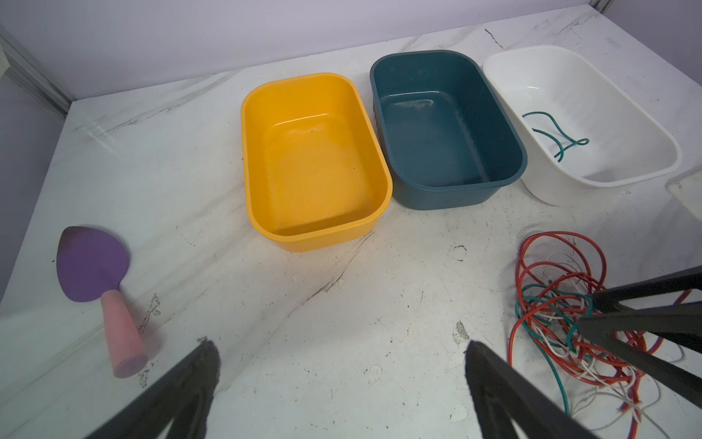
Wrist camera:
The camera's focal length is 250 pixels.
Between the pink handle and the dark teal tub located at <454, 153>, which sits closer to the robot's fingertips?
[A] the dark teal tub [B] the pink handle
=> [B]
The dark teal tub located at <454, 153> is fixed in place; which horizontal direction should the yellow tub located at <318, 182> be shifted to reach it?
[A] left [B] right
=> [B]
Does moving the pink handle to where the yellow tub located at <318, 182> is mean moving it farther from the camera or closer to the camera?
[A] farther [B] closer
=> [A]
Up or down in the image: which way must the yellow tub located at <318, 182> move to reach the pink handle?
[A] down [B] up
=> [A]
